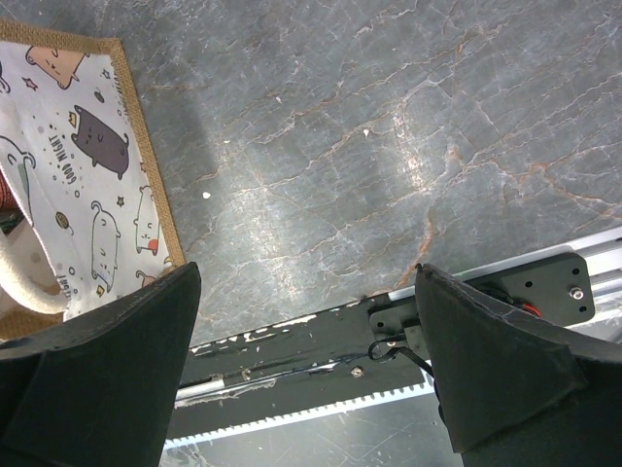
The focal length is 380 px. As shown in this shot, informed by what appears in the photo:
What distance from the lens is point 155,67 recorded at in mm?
324

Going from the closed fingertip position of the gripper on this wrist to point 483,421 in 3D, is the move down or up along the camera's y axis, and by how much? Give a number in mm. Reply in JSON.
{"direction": "down", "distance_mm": 29}

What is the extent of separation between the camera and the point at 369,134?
1.063 ft

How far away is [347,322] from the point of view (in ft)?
1.273

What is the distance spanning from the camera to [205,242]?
0.376 metres

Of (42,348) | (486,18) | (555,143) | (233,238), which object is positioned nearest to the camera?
(42,348)

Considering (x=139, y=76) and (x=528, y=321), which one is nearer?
(x=528, y=321)

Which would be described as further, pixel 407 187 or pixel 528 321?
pixel 407 187

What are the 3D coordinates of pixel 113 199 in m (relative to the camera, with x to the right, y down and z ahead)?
(-0.152, -0.027, 0.290)

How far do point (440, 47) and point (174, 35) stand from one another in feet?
0.713

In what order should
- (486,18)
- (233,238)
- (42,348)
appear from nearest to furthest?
(42,348) < (486,18) < (233,238)

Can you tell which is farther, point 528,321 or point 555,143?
point 555,143

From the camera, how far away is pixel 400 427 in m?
0.425

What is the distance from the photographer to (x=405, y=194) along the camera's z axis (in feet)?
1.109

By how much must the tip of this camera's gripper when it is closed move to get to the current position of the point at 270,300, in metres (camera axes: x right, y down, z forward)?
(-0.039, 0.050, 0.241)

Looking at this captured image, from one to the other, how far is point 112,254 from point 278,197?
147 mm

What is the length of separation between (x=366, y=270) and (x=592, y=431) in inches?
12.11

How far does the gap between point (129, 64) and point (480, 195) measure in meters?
0.326

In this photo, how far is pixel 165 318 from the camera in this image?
0.114 m

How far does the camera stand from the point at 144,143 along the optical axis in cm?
34.2

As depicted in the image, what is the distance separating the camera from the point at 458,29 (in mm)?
290

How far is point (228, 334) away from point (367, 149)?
0.795ft

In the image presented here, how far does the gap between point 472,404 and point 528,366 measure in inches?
1.23

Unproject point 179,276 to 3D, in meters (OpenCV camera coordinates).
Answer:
(-0.044, 0.014, 0.128)

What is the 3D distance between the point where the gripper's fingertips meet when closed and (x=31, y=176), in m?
0.188

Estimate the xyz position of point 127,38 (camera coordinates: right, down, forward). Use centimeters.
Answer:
(-15.5, -16.6, 31.8)

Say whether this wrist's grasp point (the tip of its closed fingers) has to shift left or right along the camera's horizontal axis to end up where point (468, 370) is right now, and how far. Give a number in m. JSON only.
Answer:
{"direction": "right", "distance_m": 0.044}
